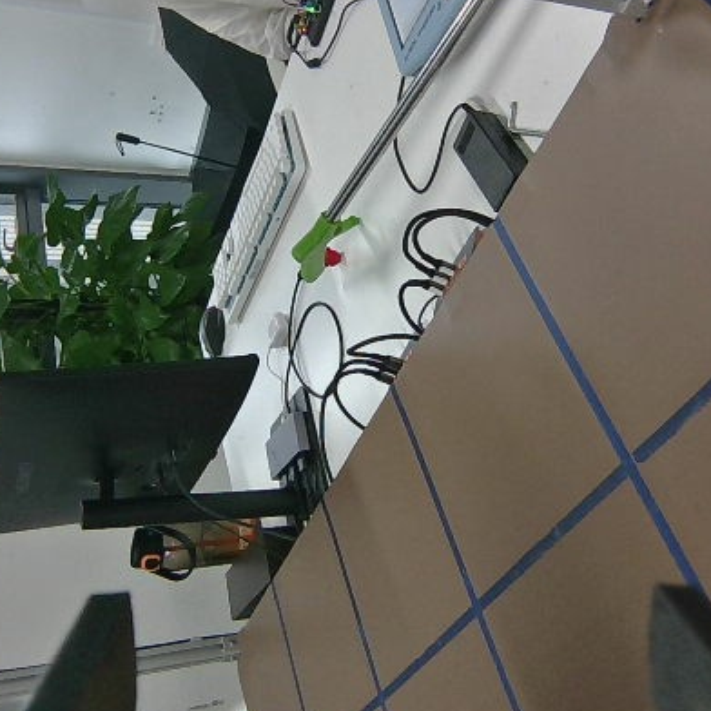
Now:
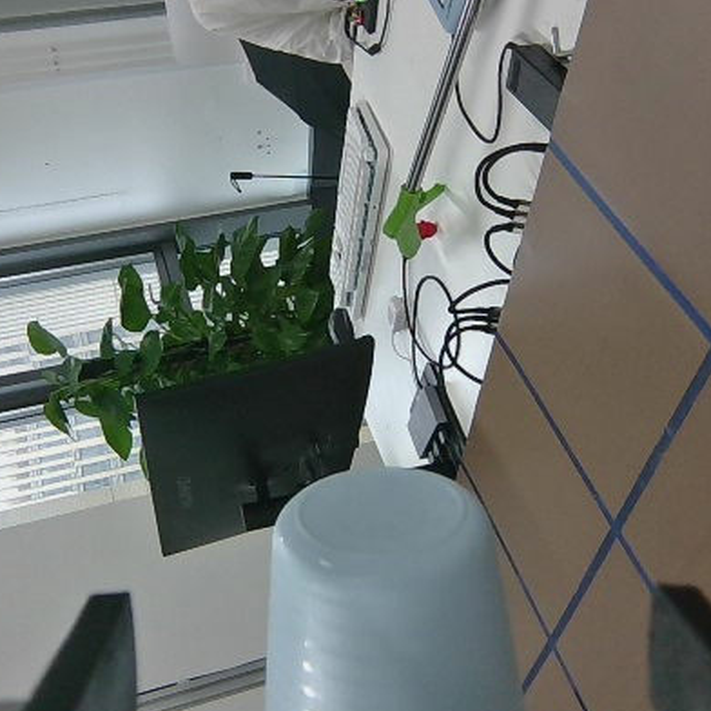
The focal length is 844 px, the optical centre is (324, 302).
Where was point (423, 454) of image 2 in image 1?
[276, 476]
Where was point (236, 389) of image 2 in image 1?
[107, 385]
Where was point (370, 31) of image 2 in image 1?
[314, 44]
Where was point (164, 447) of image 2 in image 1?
[13, 429]
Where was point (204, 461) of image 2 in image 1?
[52, 451]
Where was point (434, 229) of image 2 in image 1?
[338, 259]
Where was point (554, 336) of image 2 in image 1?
[454, 407]
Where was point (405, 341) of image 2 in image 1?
[281, 360]
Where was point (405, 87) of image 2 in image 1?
[339, 111]
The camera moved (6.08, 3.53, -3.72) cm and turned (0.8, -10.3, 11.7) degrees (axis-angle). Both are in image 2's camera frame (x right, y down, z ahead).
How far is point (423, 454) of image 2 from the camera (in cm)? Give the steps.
In image 1: (276, 476)
Lens distortion: small
Corrected for the turn = (276, 476) rotated by (-0.8, 10.3, -11.7) degrees = (465, 481)
Disparity in x = 465 − 423 = 42 px
Pixels from centre = 465 − 324 = 141 px
Depth = (focal length × move right − pixels from centre × move ahead) / disparity = (844 × 6.08 − 141 × (-3.72)) / 42 = (5131.52 − (-524.52)) / 42 = 5656.04 / 42 = 134.7 cm
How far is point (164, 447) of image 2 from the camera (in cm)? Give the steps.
In image 1: (13, 429)
Lens distortion: small
Corrected for the turn = (13, 429) rotated by (-0.8, 10.3, -11.7) degrees = (206, 478)
Disparity in x = 206 − 164 = 42 px
Pixels from centre = 206 − 324 = -118 px
Depth = (focal length × move right − pixels from centre × move ahead) / disparity = (844 × 6.08 − (-118) × (-3.72)) / 42 = (5131.52 − 438.96) / 42 = 4692.56 / 42 = 111.7 cm
